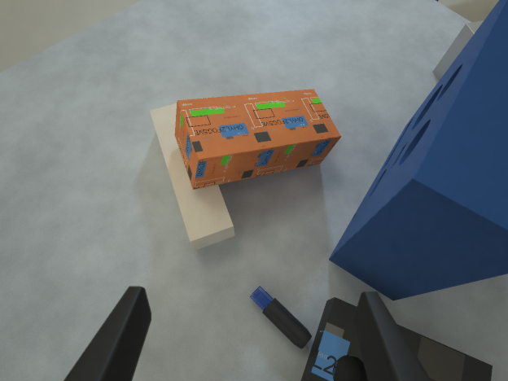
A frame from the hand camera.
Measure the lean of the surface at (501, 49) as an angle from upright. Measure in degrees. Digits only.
90
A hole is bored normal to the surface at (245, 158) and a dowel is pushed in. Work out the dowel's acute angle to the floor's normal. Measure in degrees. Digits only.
90
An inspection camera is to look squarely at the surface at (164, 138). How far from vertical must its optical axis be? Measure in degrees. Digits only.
0
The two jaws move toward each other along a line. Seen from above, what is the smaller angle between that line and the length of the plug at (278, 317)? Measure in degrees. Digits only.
42
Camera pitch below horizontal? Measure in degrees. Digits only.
65
